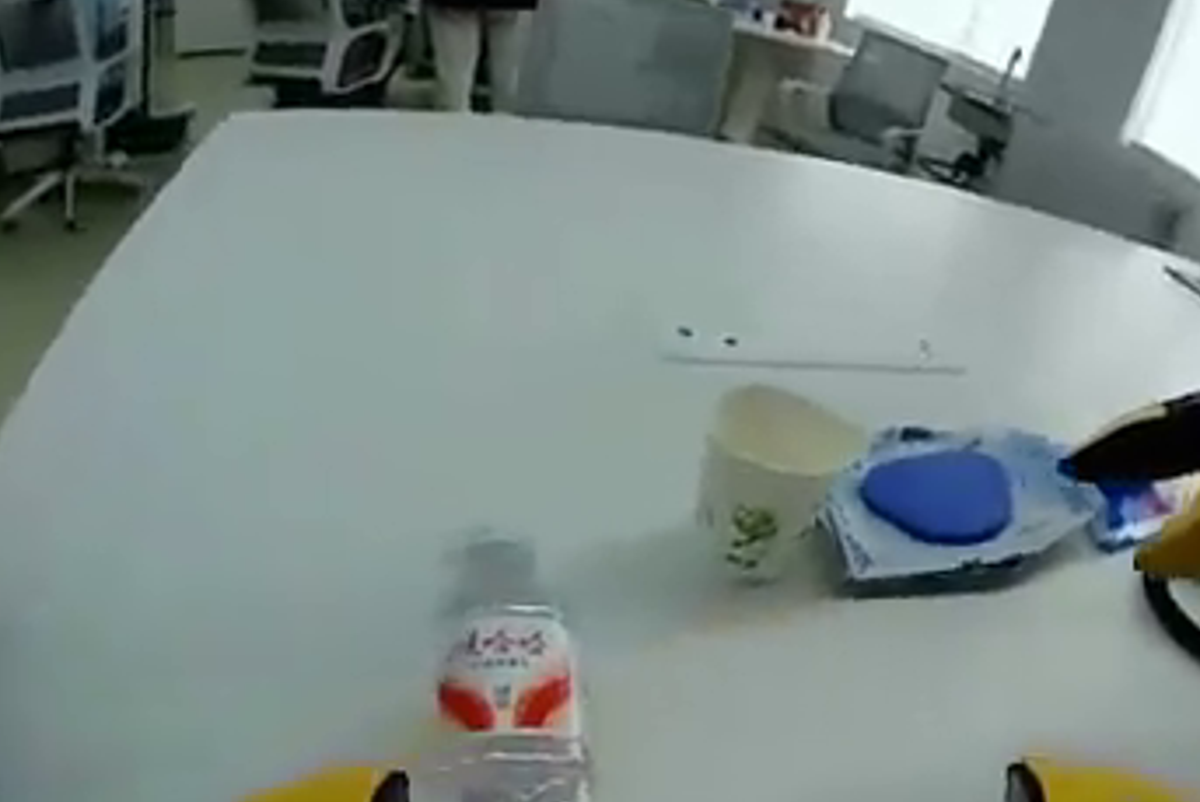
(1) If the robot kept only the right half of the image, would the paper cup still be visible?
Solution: Yes.
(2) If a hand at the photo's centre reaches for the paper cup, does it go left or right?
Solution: Right.
